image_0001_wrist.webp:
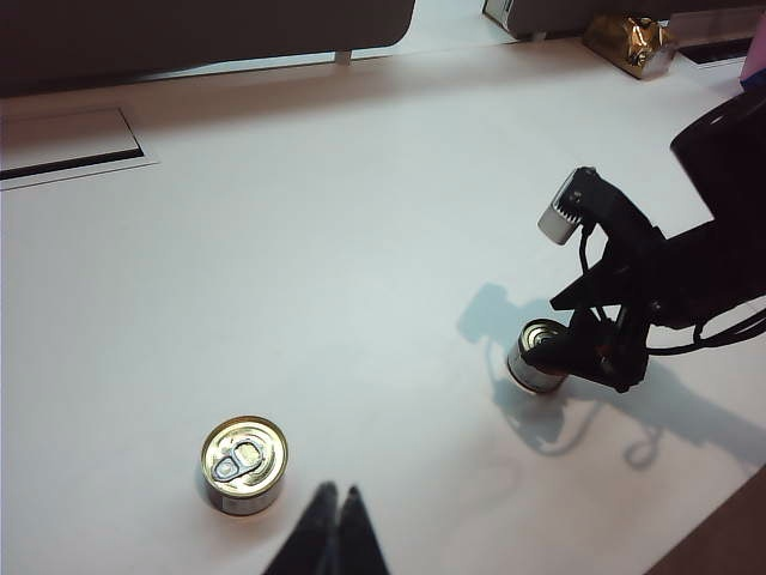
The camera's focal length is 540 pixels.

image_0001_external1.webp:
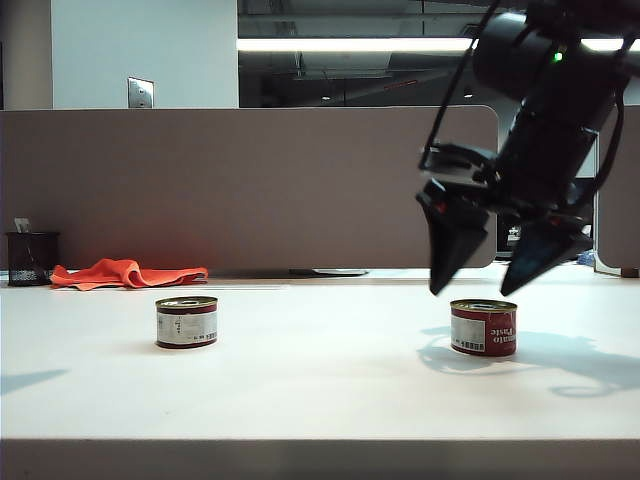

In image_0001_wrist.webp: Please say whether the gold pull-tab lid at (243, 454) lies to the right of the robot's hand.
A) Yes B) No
B

